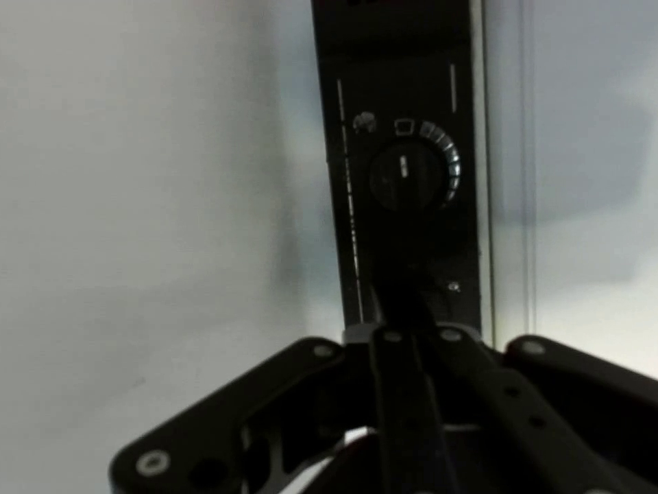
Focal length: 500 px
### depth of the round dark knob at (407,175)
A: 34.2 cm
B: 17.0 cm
B

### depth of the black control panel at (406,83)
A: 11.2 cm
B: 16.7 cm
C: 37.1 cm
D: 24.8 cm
B

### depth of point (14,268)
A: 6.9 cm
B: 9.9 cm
B

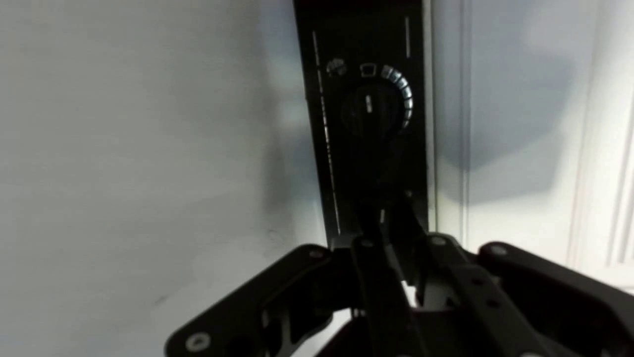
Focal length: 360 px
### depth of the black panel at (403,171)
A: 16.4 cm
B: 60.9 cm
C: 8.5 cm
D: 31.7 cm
A

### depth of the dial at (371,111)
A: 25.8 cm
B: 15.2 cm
B

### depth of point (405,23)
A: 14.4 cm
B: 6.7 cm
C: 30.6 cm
A

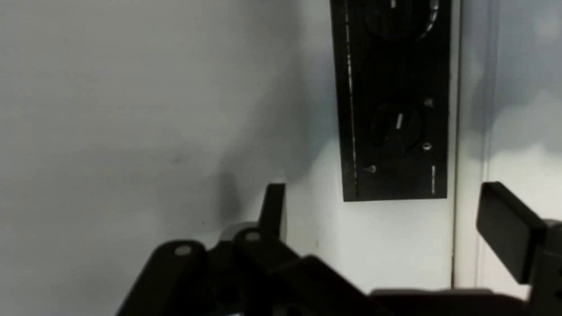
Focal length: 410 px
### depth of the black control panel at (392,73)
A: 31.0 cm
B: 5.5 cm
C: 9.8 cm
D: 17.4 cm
D

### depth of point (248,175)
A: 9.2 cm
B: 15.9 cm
B

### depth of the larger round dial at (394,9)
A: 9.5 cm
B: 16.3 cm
B

